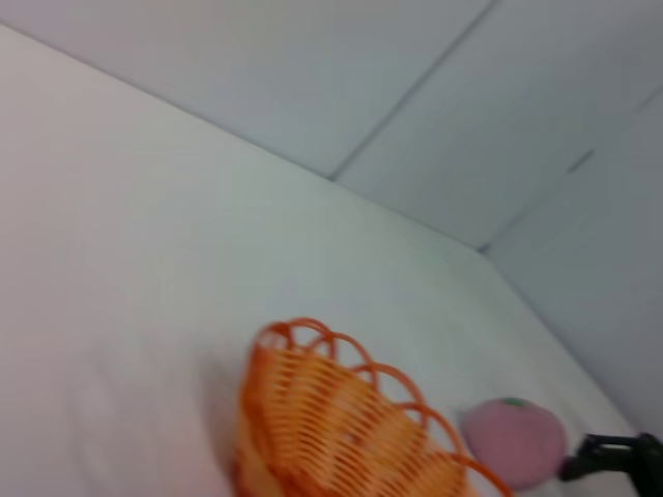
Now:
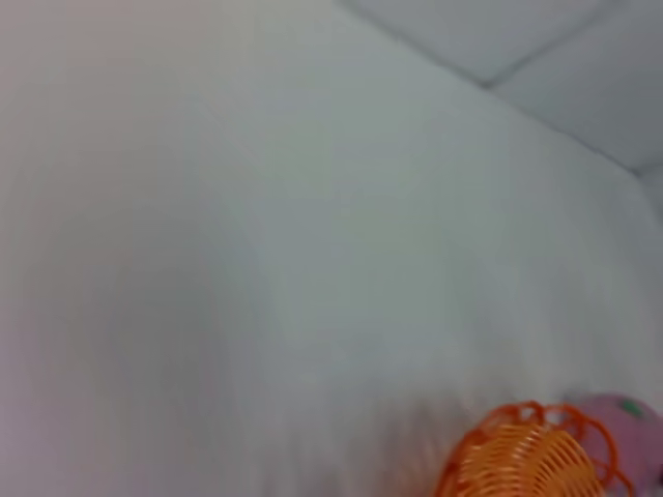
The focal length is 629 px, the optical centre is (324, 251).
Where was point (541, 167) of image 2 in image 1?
[394, 237]
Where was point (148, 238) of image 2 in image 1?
[41, 251]
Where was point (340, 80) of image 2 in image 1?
[202, 158]
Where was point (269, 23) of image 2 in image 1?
[132, 114]
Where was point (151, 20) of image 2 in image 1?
[26, 101]
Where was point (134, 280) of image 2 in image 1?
[32, 280]
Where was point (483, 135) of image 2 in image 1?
[337, 209]
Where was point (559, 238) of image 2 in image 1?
[421, 289]
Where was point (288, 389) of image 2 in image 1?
[191, 376]
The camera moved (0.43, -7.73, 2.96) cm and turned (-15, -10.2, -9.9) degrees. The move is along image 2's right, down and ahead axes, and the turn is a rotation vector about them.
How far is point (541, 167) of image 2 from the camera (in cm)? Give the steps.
Same point in image 1: (394, 237)
Lens distortion: small
With the camera's turn undone = (394, 237) rotated by (15, 10.2, 9.9) degrees = (533, 88)
Parallax in y = 88 - 167 = -79 px
Pixels from centre = 88 - 251 = -163 px
Depth = (focal length * move down - pixels from centre * move ahead) / parallax = (629 * (-7.73) - (-163) * 2.96) / (-79) = (-4862.17 - (-482.48)) / (-79) = -4379.69 / (-79) = 55.4 cm
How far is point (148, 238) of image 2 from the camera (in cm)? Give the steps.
Same point in image 1: (41, 251)
Lens distortion: small
With the camera's turn undone = (41, 251) rotated by (15, 10.2, 9.9) degrees = (176, 49)
Parallax in y = 49 - 238 = -189 px
Pixels from centre = 49 - 251 = -202 px
Depth = (focal length * move down - pixels from centre * move ahead) / parallax = (629 * (-7.73) - (-202) * 2.96) / (-189) = (-4862.17 - (-597.92)) / (-189) = -4264.25 / (-189) = 22.6 cm
